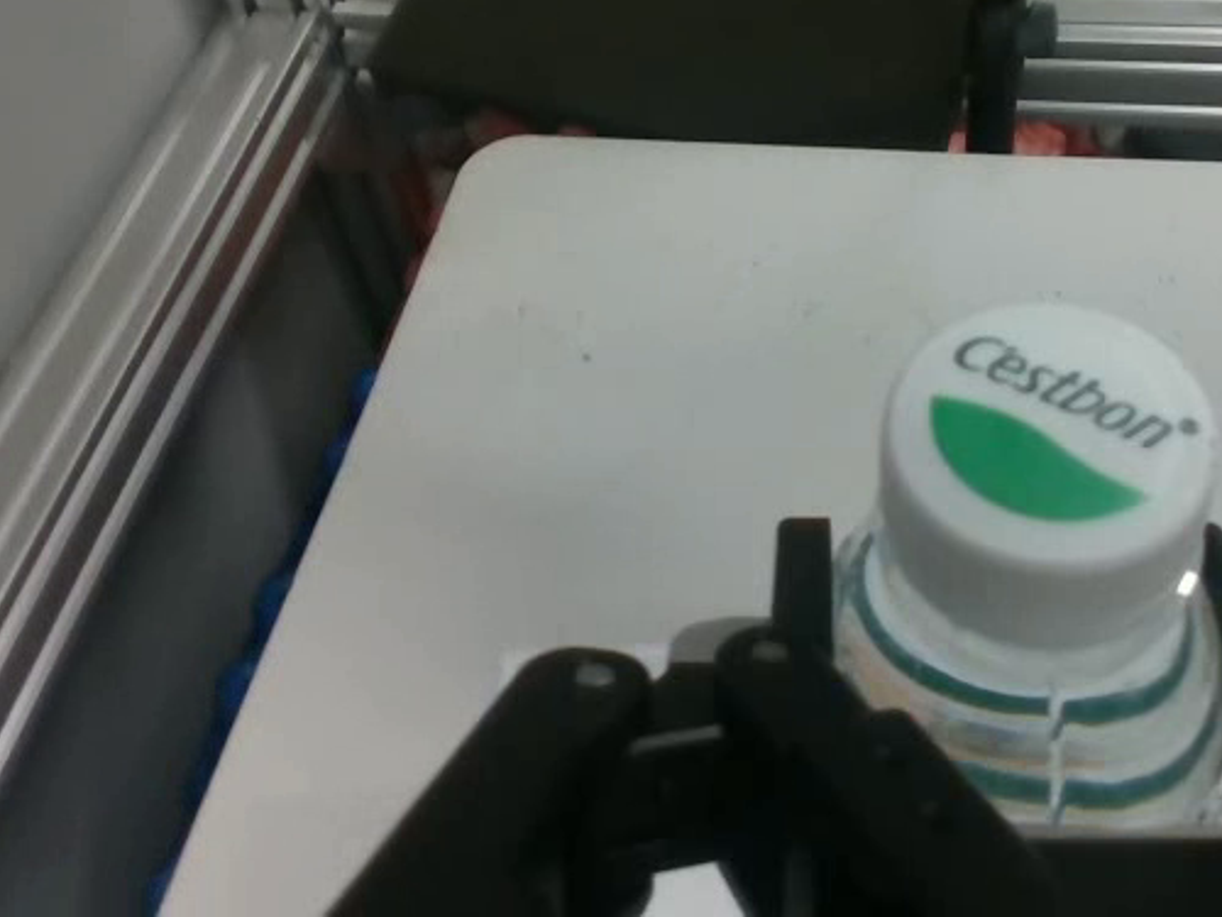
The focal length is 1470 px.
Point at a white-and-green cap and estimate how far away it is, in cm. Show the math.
Location: (1049, 429)
Edges: (1041, 644), (1055, 307)
Apparent size = sqrt((1055 - 1041)^2 + (644 - 307)^2) = 337 px
Physical size: about 3.7 cm
Depth = focal length * physical size / apparent size = 1470 * 3.7 / 337 = 16.1 cm
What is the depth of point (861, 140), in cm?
73.4
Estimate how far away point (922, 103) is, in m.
0.738
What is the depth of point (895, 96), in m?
0.739
